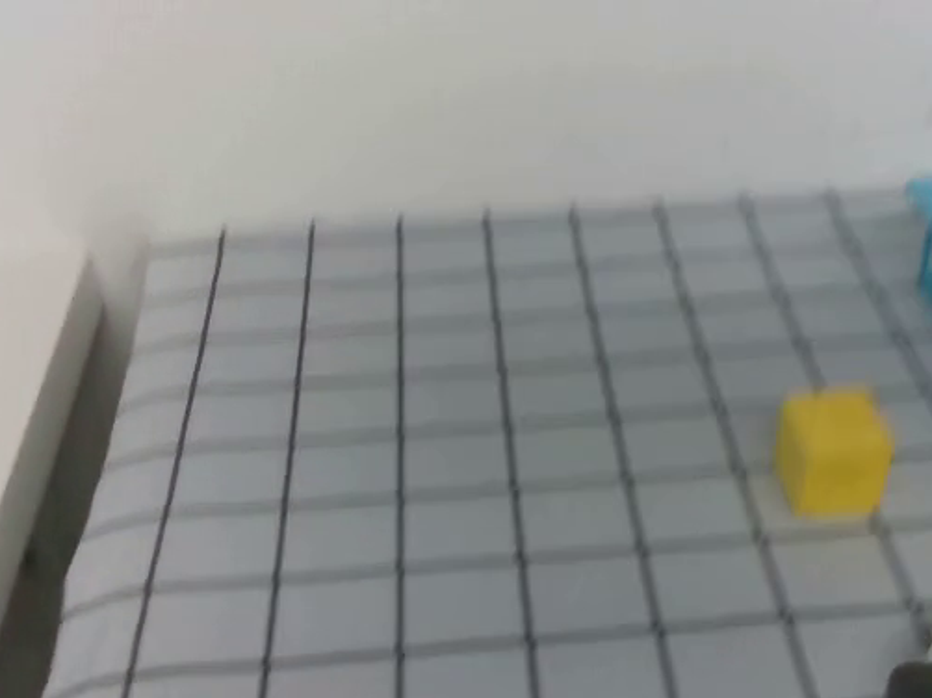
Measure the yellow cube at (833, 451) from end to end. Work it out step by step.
Real size ≈ 5.5 cm
Edges: (833, 388), (833, 513)
Size in pixels = 513 - 388 = 125 px
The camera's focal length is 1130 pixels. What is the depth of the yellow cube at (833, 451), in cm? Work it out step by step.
Distance from the camera = focal length × real size / size in pixels = 1130 × 5.5 / 125 = 49.7 cm
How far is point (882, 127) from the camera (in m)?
0.644
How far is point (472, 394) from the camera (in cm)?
57.8
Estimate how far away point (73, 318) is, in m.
0.677
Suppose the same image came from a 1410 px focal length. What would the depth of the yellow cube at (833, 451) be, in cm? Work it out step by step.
Distance from the camera = focal length × real size / size in pixels = 1410 × 5.5 / 125 = 62.0 cm
